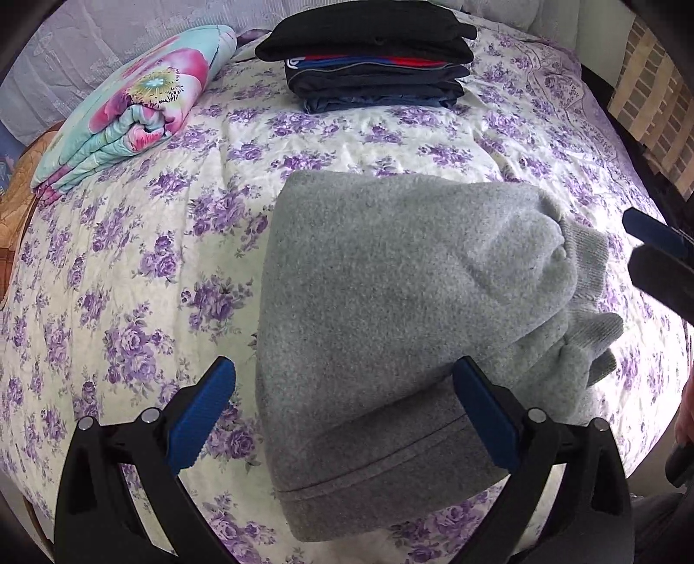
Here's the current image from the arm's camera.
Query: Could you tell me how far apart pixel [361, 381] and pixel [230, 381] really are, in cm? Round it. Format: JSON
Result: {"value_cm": 6}
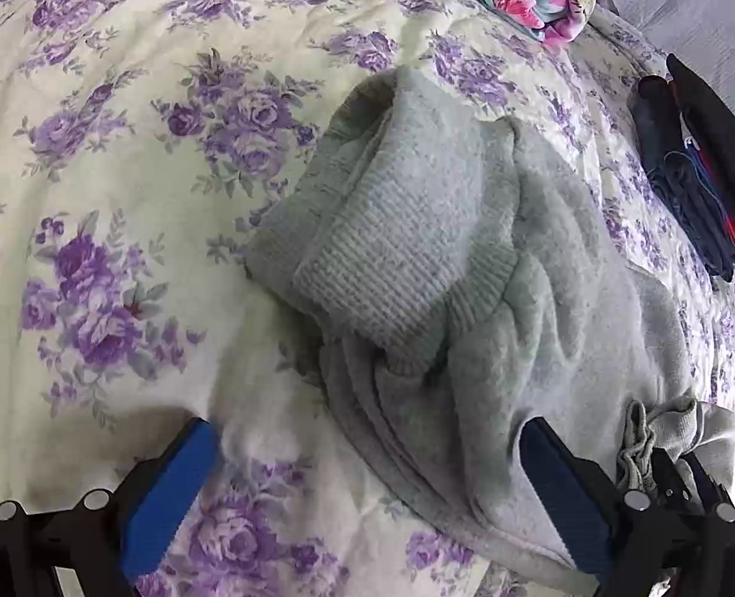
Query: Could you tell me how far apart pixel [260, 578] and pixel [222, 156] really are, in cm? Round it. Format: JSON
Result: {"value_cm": 15}
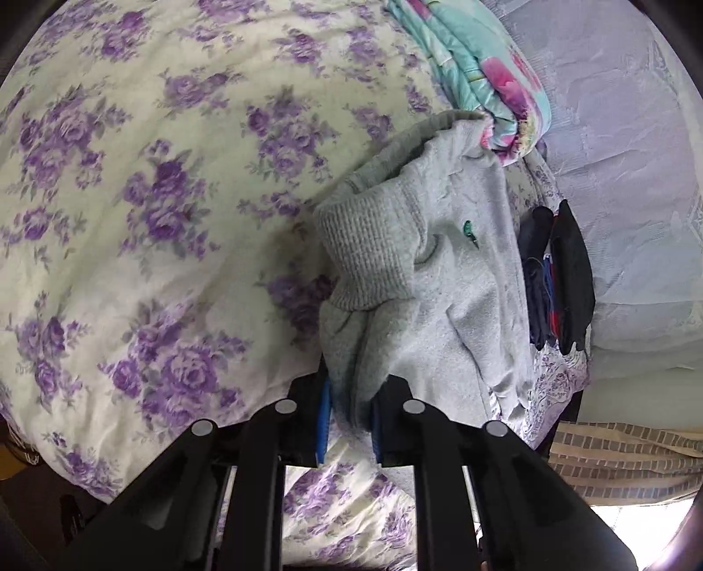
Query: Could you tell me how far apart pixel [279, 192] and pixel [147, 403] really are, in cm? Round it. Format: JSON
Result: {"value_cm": 14}
